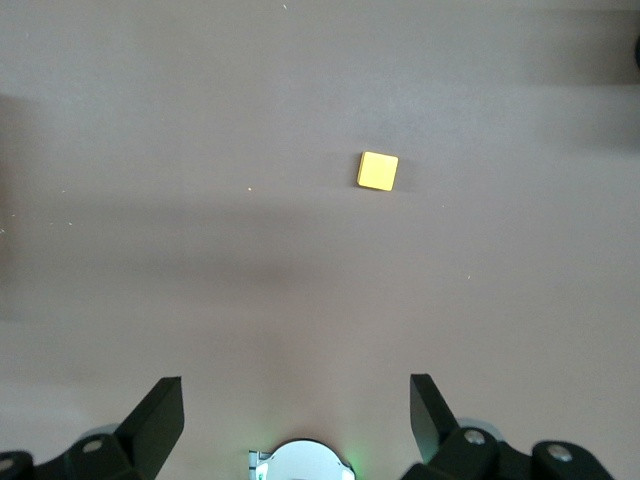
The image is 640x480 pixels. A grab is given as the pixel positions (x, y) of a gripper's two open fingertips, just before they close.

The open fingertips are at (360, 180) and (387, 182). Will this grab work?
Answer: No

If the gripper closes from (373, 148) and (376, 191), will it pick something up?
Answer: Yes

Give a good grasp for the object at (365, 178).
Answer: [[353, 166], [398, 174]]

